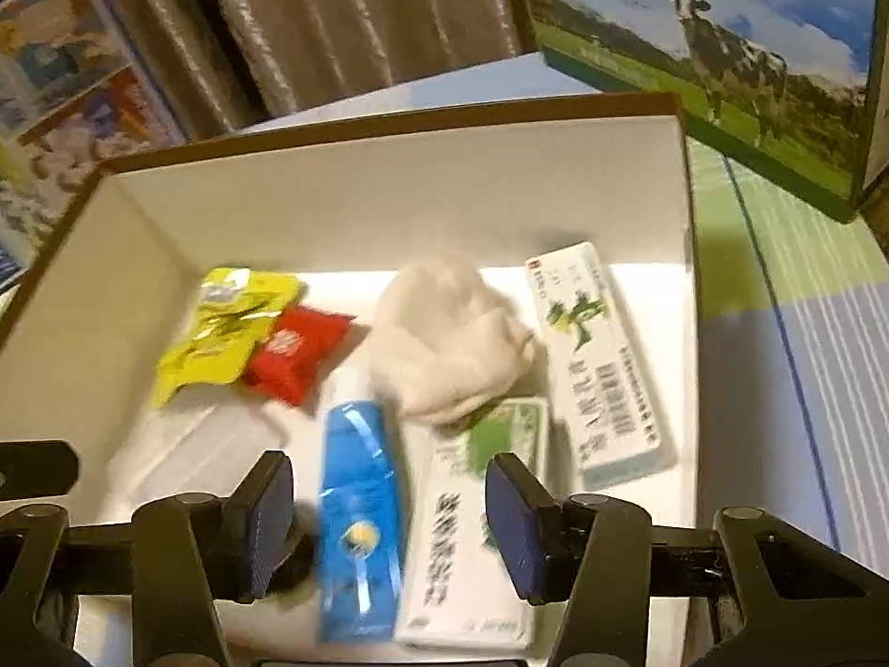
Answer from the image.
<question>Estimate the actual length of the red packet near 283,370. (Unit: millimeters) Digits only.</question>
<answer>57</answer>
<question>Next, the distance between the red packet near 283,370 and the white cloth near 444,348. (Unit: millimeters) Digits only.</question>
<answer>106</answer>
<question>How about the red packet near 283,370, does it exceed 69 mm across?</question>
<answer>No.</answer>
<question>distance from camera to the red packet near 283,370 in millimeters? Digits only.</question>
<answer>382</answer>
